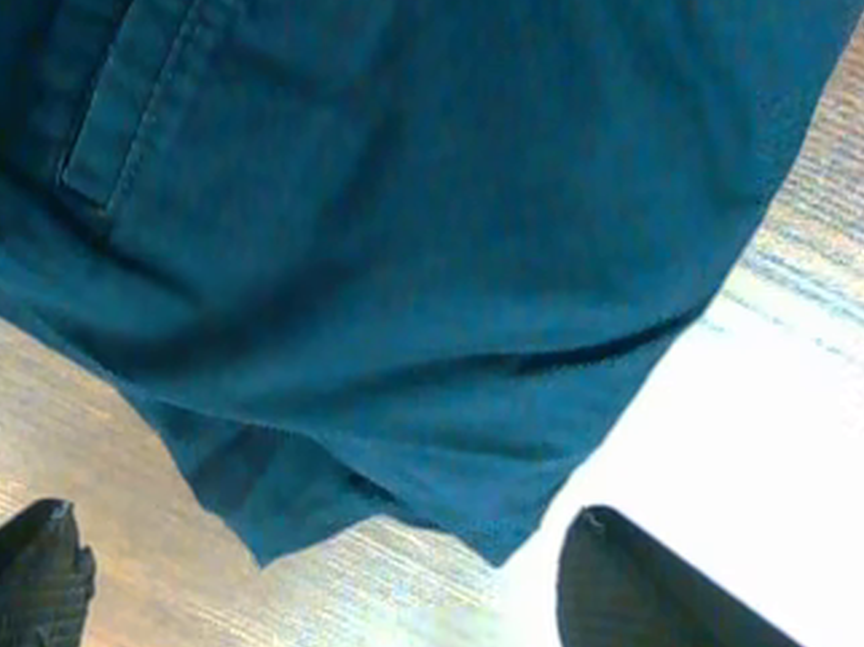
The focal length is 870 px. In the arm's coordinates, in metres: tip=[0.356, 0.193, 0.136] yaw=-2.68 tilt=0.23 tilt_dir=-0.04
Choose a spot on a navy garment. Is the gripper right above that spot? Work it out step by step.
Navy garment: pixel (293, 55)
Spot straight below the gripper: (409, 261)
Gap right in the picture ~ -0.026 m
Gap up in the picture ~ 0.041 m
Picture right, in the arm's axes = (cos(yaw), sin(yaw)) = (cos(-2.68), sin(-2.68)) = (-0.895, -0.445)
Picture up, in the arm's axes = (-sin(yaw), cos(yaw)) = (0.445, -0.895)
Move = gap right * picture right + gap up * picture up = -0.026 * (-0.895, -0.445) + 0.041 * (0.445, -0.895) = (0.042, -0.025) m
Goal = tip + move = (0.356, 0.193) + (0.042, -0.025) = (0.398, 0.168) m
Distance to move = sqrt(0.042**2 + (-0.025)**2) = 0.049 m
Lined up (within 0.02 m)? 0.049 >= 0.02, so no
